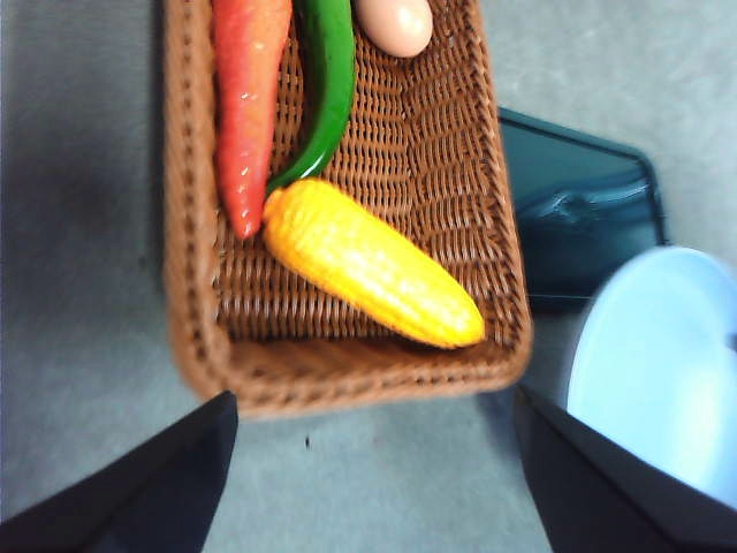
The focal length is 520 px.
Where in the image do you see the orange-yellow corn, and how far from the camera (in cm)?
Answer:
x=369, y=270, 26.2 centimetres
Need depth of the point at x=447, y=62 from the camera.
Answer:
35.1 centimetres
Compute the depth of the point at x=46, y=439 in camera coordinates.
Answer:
22.5 centimetres
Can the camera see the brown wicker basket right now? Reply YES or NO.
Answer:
YES
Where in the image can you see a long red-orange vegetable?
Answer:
x=249, y=92
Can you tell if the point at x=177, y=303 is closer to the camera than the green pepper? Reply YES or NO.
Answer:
YES
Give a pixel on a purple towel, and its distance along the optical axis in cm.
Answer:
no purple towel in view
